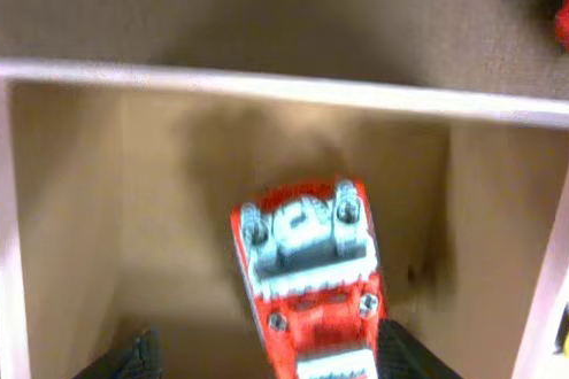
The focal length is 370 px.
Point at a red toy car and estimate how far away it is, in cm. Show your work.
Location: (302, 231)
Endpoints: (253, 310), (380, 284)
Span in pixels = √((380 − 253)² + (310 − 284)²) = 130 px
True span ≈ 5.8 cm
Distance from the camera = focal length × true span ÷ span in pixels = 370 × 5.8 ÷ 130 = 16.5 cm
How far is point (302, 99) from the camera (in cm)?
20.4
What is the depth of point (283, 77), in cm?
20.4
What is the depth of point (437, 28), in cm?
19.4
